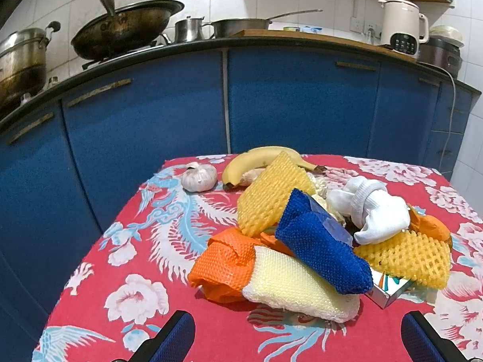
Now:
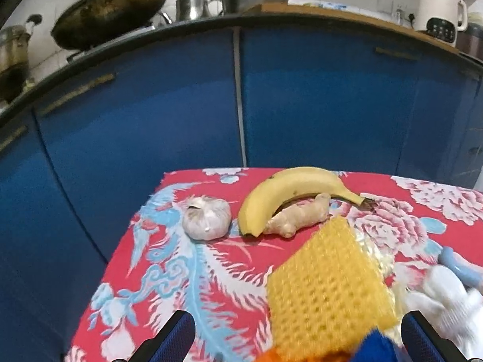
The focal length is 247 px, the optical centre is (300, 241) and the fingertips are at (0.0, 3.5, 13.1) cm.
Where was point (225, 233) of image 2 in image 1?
[212, 186]
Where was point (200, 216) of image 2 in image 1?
[194, 172]
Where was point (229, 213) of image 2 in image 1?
[216, 174]
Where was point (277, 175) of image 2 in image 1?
[251, 151]
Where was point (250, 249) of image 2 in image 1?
[229, 196]
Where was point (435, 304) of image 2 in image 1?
[348, 194]
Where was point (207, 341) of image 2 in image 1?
[192, 243]
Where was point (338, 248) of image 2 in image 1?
[281, 165]
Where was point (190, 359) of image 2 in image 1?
[179, 254]
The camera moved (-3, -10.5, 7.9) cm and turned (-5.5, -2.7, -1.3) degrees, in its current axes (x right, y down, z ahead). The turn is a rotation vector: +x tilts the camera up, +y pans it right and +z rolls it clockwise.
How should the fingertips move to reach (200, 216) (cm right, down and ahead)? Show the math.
Match in image 1: (194, 172)
Lens distortion: too large to triangulate
Depth ≈ 23.4 cm
Right of the camera ≈ -10.2 cm
Down from the camera ≈ -2.5 cm
From the fingertips = (right, down, depth) - fingertips = (-10.2, -2.5, 23.4) - (0.0, 3.5, 13.1) = (-10.2, -6.0, 10.3) cm
Between the fingers? no
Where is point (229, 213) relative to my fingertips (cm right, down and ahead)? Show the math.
Match in image 1: (216, 174)
Lens distortion: too large to triangulate
Depth ≈ 25.4 cm
Right of the camera ≈ -7.5 cm
Down from the camera ≈ -3.0 cm
From the fingertips = (right, down, depth) - fingertips = (-7.5, -3.0, 25.4) - (0.0, 3.5, 13.1) = (-7.5, -6.5, 12.3) cm
Between the fingers? no
